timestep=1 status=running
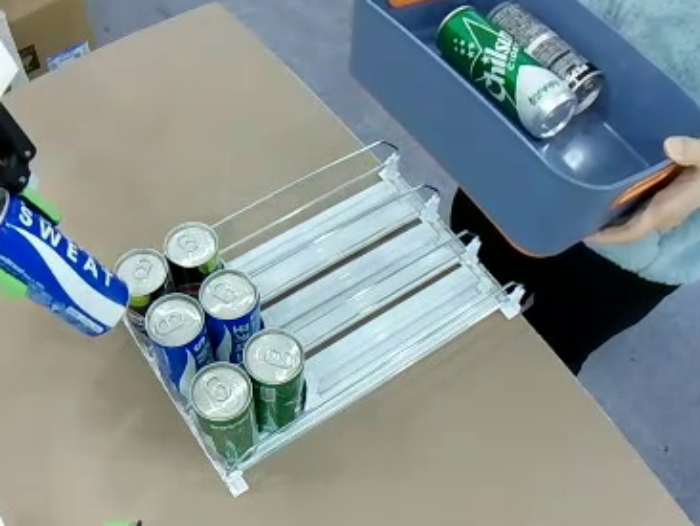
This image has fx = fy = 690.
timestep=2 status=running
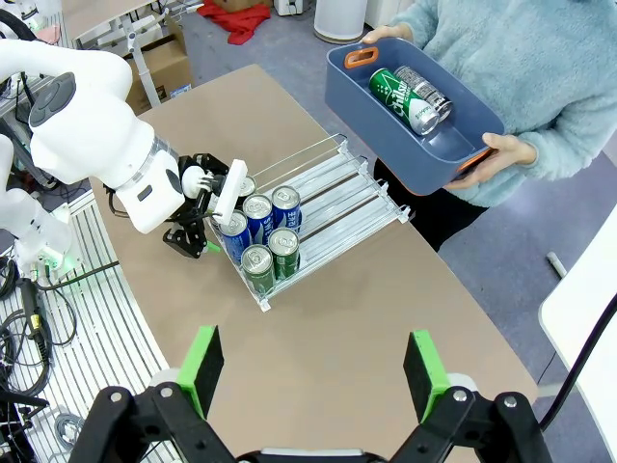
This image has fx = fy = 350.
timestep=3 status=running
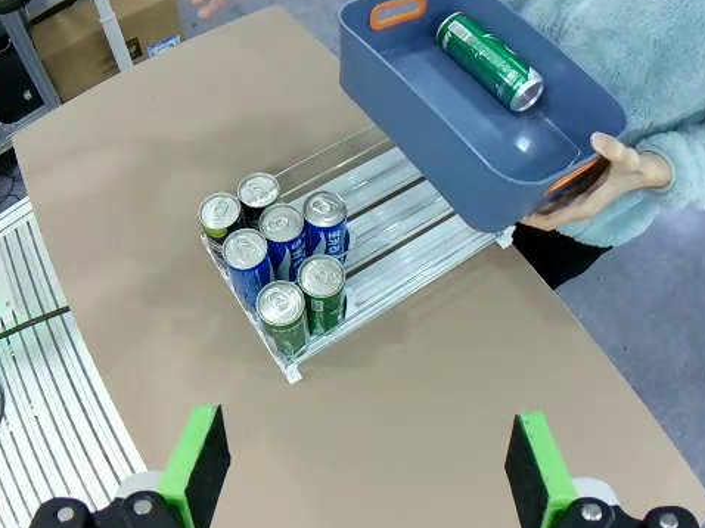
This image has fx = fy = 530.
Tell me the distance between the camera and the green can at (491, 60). 54.6 centimeters
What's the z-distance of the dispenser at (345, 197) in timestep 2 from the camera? 77.7 centimeters
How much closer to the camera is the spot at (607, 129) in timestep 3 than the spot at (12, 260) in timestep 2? 26.4 centimeters
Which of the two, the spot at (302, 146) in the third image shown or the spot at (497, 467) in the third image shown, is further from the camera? the spot at (302, 146) in the third image shown
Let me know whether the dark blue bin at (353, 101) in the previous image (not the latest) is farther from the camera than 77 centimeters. no
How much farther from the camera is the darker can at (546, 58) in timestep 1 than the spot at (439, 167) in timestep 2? 11.0 centimeters
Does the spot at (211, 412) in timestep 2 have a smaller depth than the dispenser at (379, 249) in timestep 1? yes
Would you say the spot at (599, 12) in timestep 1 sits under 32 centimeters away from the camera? no
